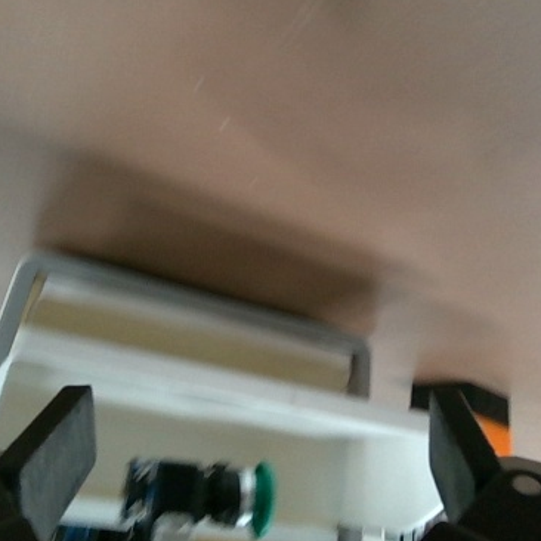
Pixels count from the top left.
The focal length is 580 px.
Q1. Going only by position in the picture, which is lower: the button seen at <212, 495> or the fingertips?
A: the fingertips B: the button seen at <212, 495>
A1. B: the button seen at <212, 495>

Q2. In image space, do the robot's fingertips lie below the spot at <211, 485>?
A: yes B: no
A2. B: no

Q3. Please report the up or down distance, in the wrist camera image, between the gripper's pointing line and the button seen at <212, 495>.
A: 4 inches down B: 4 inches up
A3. A: 4 inches down

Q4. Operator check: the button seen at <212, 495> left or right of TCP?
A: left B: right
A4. A: left

